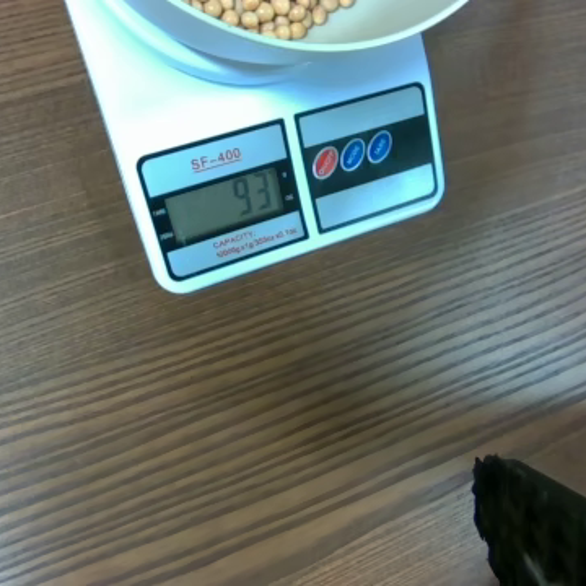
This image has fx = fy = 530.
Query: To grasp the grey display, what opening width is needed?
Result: 2 cm.
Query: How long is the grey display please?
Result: 5 cm.
